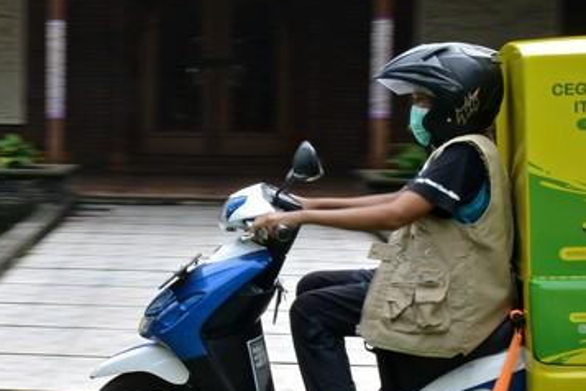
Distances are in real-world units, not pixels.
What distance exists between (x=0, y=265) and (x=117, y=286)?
93 centimetres

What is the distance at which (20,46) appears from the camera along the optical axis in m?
15.3

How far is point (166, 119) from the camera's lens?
15.2 meters

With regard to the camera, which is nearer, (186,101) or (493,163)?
(493,163)

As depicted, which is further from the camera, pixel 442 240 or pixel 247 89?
pixel 247 89

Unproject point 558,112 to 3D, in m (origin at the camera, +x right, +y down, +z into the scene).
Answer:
(0.83, -0.26, 4.26)

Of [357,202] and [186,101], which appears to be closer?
[357,202]

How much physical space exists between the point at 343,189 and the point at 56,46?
3.24m

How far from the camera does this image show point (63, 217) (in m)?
11.5

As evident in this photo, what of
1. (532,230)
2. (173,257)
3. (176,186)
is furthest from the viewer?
(176,186)

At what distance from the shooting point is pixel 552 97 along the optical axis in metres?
4.26

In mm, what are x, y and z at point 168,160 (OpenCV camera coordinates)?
(-1411, -398, 15231)

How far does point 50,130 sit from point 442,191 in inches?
346

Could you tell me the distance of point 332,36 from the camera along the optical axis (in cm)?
1509

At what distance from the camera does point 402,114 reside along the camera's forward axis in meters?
15.1

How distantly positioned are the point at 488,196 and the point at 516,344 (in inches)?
19.2

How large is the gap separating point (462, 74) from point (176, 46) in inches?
435

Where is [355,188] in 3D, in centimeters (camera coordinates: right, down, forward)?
(63, -7, 1381)

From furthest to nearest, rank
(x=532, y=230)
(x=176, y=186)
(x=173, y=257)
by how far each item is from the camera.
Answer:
(x=176, y=186)
(x=173, y=257)
(x=532, y=230)

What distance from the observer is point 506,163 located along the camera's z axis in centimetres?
457

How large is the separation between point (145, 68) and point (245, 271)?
11.0 metres

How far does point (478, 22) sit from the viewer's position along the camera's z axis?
14927 millimetres

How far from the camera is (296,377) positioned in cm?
677
